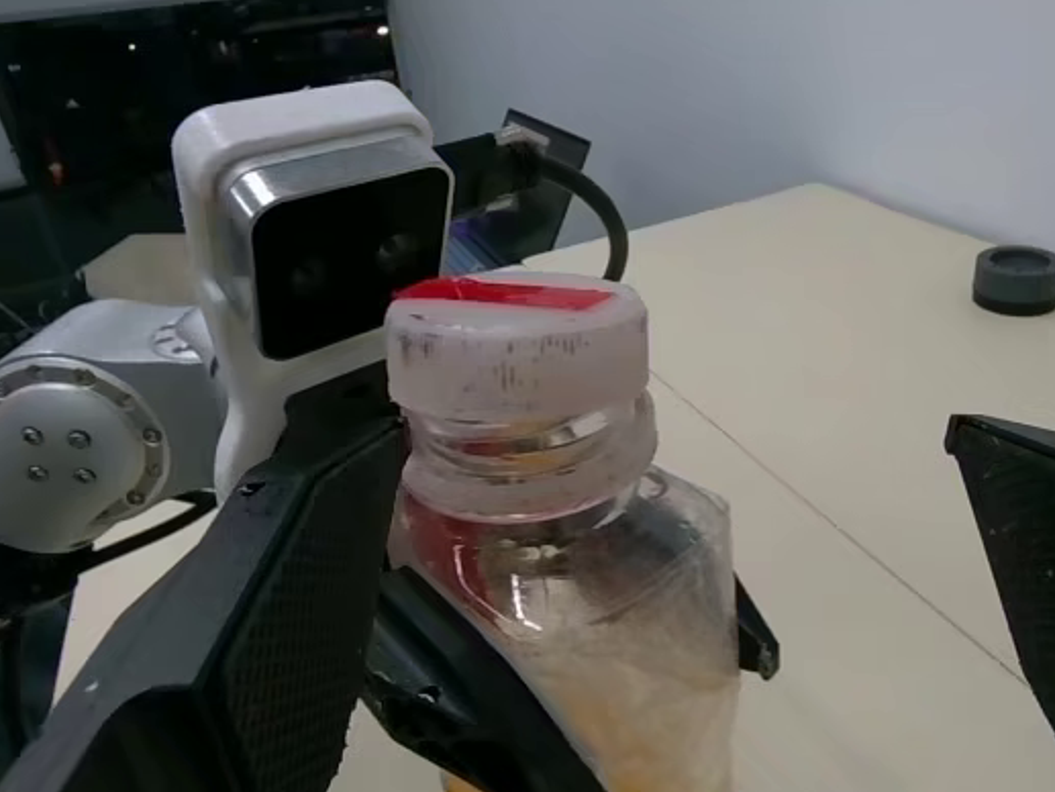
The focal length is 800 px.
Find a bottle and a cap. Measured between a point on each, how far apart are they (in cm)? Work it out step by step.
Bottle: at (537, 513), depth ≈ 11.4 cm
Cap: at (507, 345), depth ≈ 10.0 cm
Gap across the image ≈ 2.4 cm
Depth gap = 11.4 - 10.0 = 1.4 cm
Straight-line distance = sqrt(gap across the image^2 + depth gap^2) = sqrt(2.4^2 + 1.4^2) = 2.8 cm
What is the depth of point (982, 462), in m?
0.096
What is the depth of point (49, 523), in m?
0.224
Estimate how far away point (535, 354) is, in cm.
10.1
